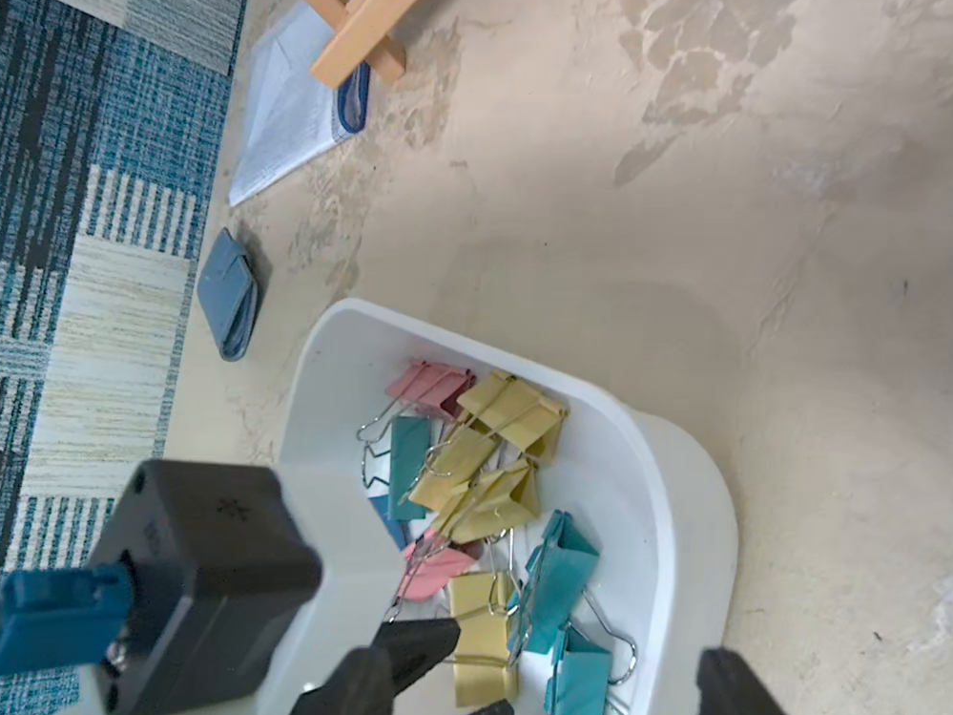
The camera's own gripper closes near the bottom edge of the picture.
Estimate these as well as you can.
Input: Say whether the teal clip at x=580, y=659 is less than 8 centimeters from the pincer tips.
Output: no
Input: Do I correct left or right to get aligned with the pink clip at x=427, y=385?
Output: left
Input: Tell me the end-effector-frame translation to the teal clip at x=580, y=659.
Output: right: 1.5 centimeters, then down: 13.3 centimeters, then forward: 10.8 centimeters
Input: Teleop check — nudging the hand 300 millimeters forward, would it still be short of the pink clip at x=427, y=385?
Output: no
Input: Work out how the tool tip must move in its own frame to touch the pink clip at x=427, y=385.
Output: left: 6.2 centimeters, then down: 9.2 centimeters, then forward: 23.1 centimeters
